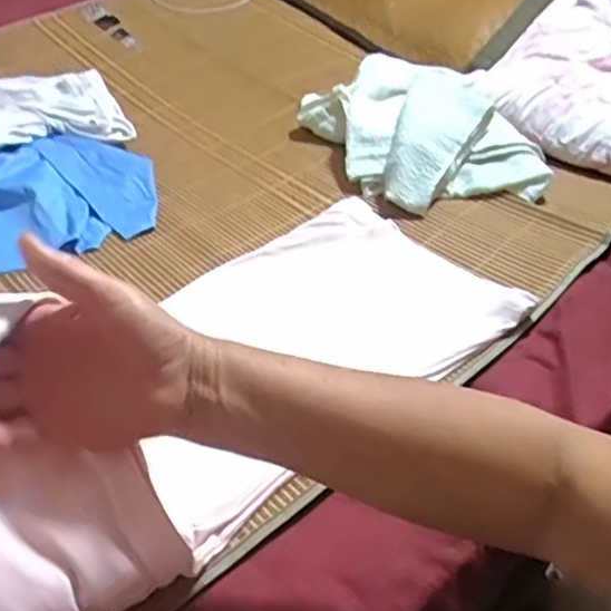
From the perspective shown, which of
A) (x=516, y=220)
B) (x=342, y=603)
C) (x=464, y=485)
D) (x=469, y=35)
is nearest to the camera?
(x=464, y=485)

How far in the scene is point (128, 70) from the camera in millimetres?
1117

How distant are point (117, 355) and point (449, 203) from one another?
509mm

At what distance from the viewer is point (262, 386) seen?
0.40 metres

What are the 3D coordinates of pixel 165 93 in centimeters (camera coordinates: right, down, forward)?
(-21.1, -32.1, 106.1)

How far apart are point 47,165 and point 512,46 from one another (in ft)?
2.24

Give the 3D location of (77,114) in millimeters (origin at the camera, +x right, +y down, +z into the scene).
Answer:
(-299, -251, 927)

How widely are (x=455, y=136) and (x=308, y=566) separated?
1.734 ft

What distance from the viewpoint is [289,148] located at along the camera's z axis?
3.066 ft

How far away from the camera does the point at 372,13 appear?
3.731 feet

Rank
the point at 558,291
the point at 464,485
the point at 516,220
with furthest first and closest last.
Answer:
the point at 516,220 > the point at 558,291 > the point at 464,485

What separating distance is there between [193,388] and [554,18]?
0.86 m

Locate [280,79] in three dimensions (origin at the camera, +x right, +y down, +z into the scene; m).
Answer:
(-0.042, -0.380, 1.176)

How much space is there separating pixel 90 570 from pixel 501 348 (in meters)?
0.39

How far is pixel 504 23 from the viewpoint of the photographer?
3.436 feet

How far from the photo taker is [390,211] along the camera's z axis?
0.80 metres

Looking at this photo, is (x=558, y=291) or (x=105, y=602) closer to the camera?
(x=105, y=602)

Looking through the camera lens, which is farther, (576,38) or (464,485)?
(576,38)

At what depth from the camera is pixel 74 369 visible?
0.40m

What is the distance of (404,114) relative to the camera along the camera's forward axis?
0.84 m

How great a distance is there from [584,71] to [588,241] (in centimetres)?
31.1

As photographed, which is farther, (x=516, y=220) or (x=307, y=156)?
(x=307, y=156)

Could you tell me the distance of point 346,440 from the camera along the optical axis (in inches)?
15.47
